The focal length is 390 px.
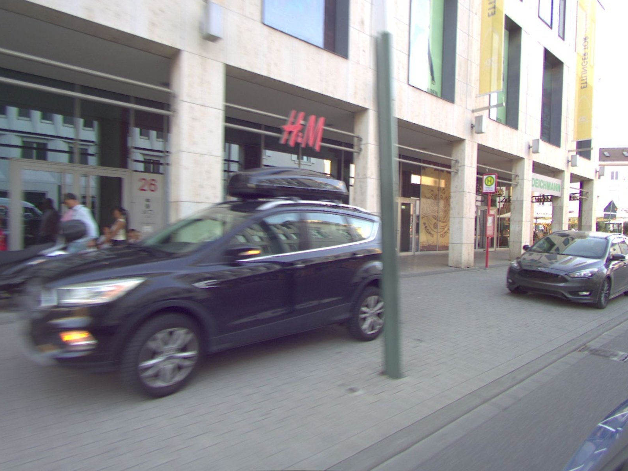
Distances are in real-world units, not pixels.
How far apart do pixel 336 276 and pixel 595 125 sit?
68.3ft

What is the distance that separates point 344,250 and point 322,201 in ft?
2.12

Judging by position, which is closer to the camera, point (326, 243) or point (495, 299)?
point (326, 243)

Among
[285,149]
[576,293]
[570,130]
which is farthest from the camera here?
[570,130]

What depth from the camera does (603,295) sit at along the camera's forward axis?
25.4 ft

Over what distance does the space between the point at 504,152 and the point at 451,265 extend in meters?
5.66

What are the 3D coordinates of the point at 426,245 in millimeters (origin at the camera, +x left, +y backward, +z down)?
(-5081, -17880, 428)

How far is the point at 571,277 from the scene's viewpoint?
305 inches

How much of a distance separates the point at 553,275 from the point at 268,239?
614 centimetres

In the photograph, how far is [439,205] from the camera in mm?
18430

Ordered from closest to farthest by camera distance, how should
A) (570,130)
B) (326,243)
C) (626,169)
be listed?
(326,243), (570,130), (626,169)

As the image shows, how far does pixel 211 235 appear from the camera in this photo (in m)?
3.93

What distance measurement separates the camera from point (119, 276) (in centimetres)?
312

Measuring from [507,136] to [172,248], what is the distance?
49.3 feet

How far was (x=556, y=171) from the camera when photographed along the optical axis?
66.3 ft

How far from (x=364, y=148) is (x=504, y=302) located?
4811 mm

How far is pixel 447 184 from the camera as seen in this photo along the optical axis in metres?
18.8

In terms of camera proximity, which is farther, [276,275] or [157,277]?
[276,275]

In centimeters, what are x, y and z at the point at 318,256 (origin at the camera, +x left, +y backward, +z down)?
(-4, -436, 23)

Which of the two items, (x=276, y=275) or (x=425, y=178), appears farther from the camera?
(x=425, y=178)

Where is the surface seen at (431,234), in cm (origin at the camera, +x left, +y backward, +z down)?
(-536, -1808, -7)

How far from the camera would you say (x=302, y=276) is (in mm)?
4186

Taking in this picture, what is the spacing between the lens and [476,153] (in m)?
16.5
